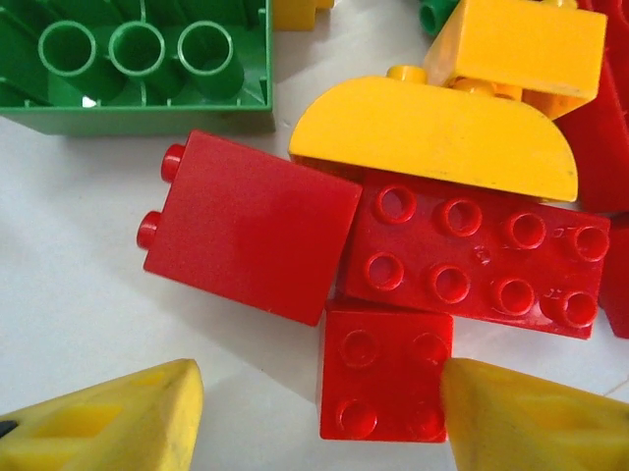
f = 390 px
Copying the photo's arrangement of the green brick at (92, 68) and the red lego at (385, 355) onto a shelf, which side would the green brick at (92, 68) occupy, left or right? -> Left.
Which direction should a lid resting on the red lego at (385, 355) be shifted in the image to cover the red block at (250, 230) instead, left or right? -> Left.
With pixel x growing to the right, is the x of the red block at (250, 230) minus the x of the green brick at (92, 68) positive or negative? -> Positive.
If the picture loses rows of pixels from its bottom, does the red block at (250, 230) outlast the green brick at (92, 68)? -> No.
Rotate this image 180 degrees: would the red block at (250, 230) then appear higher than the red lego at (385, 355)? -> No.
